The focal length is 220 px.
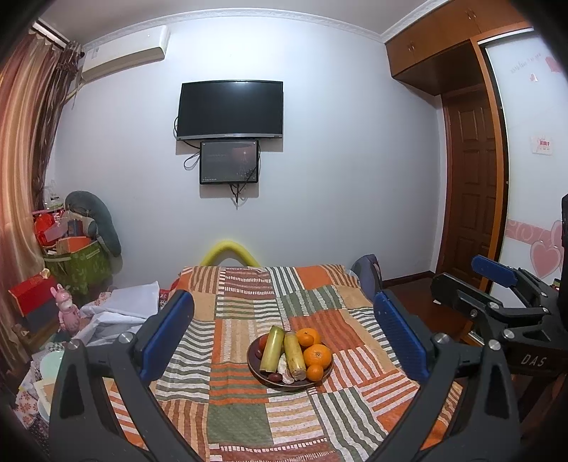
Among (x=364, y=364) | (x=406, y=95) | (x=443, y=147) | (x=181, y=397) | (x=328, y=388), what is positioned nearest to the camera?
(x=181, y=397)

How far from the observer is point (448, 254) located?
178.5 centimetres

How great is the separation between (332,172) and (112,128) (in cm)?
178.8

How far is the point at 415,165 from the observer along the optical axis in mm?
1746

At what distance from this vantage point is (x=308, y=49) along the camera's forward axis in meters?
1.337

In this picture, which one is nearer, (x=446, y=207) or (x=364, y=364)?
(x=364, y=364)

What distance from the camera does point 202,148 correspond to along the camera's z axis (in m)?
1.296

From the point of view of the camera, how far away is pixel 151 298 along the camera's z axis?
0.793m

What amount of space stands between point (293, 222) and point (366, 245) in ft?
2.292

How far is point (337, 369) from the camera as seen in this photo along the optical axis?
40.8 centimetres

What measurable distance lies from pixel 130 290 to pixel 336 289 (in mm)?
946

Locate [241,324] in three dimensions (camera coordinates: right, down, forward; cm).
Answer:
(-12.7, 27.5, 58.3)

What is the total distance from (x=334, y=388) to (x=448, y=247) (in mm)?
2147

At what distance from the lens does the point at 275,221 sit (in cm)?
158.1

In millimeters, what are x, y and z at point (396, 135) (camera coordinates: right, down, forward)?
(1003, -840, 1647)

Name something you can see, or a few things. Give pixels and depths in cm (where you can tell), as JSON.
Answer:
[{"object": "dark television", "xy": [230, 108], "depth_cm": 128.0}, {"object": "wooden door", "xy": [472, 185]}, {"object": "dark plate", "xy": [254, 359], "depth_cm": 41.9}, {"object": "patchwork blanket", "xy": [249, 313], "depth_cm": 63.9}, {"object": "smaller screen", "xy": [229, 162], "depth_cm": 135.0}, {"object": "air conditioner", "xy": [124, 53]}]

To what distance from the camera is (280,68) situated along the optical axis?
4.397ft

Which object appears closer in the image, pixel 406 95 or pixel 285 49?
pixel 285 49
